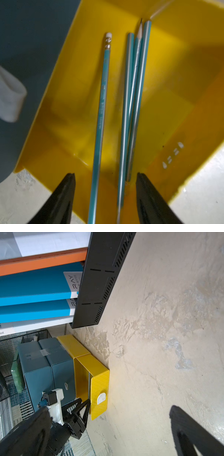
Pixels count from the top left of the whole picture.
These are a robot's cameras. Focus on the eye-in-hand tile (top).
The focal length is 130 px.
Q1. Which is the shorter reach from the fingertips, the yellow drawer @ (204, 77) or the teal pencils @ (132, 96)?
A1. The teal pencils.

